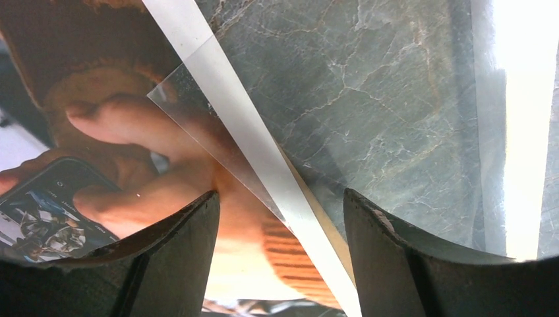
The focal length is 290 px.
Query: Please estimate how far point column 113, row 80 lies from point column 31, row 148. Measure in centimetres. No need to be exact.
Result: I'd say 6 cm.
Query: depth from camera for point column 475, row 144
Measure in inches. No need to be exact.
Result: I'd say 5 in.
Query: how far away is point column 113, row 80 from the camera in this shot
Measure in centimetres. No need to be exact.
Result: The depth is 12 cm.
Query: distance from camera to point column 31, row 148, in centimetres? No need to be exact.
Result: 14 cm.
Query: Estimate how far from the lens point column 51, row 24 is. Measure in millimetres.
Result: Approximately 104 mm.
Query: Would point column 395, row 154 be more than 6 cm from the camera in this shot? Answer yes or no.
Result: yes
